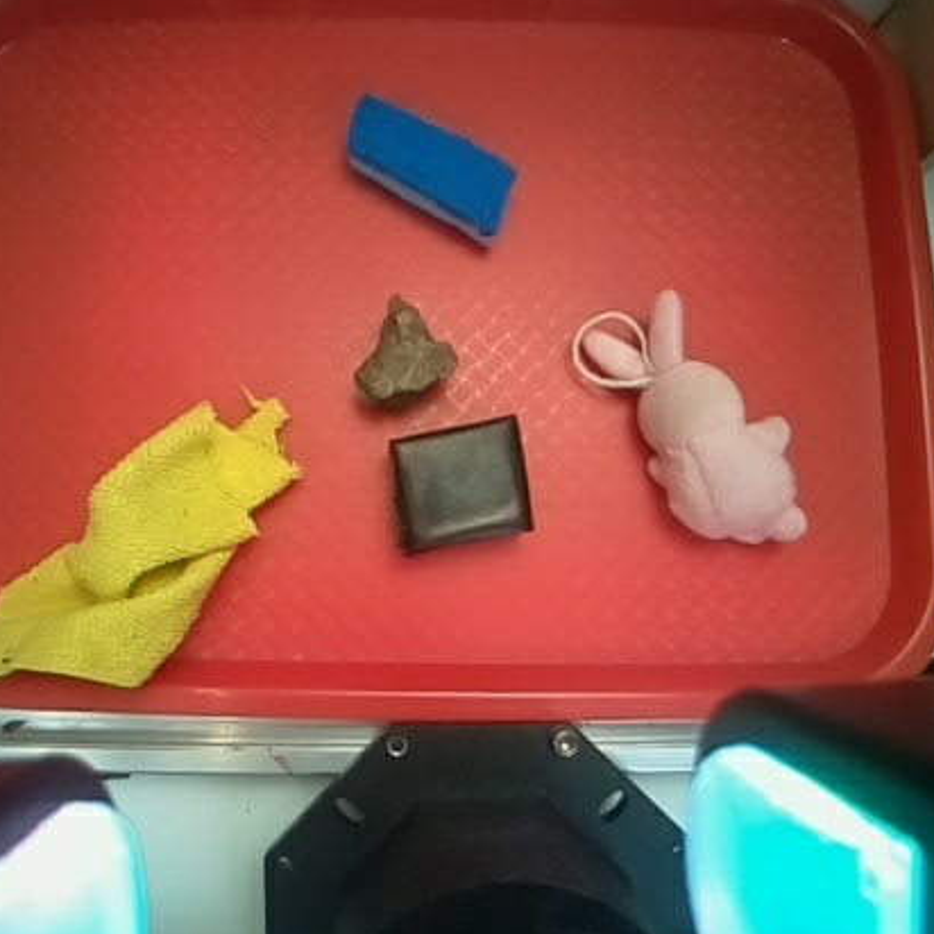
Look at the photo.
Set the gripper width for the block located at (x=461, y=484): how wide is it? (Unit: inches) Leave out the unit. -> 1.9
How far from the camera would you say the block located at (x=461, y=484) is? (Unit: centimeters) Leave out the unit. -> 26.9
